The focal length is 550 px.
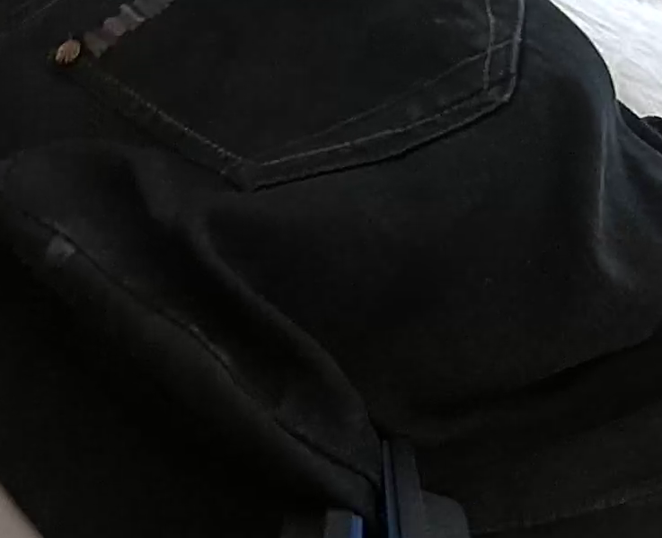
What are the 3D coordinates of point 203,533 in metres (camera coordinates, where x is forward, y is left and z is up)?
(0.103, 0.027, -0.053)

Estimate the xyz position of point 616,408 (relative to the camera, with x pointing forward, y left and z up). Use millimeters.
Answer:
(115, -66, -32)

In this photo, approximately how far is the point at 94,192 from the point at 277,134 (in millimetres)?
41

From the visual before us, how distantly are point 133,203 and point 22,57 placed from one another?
70 mm

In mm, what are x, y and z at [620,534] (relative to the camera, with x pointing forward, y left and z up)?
(107, -67, -61)

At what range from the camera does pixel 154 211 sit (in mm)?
109

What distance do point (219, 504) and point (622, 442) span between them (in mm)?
91

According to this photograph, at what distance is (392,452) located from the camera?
0.105 metres

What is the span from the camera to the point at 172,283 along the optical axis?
0.105 metres

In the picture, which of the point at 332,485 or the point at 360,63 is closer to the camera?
the point at 332,485

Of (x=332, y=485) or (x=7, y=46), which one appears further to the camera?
(x=7, y=46)

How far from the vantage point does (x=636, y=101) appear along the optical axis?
0.747ft

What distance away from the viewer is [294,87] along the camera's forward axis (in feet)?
0.395

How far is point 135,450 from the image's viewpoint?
10.8 cm

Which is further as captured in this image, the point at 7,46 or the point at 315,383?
the point at 7,46

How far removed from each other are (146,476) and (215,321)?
37 mm

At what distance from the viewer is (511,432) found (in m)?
0.114

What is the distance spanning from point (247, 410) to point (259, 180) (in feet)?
0.152

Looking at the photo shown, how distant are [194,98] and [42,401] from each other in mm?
77

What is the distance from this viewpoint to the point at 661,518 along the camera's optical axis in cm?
10.7

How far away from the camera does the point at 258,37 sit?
126 mm
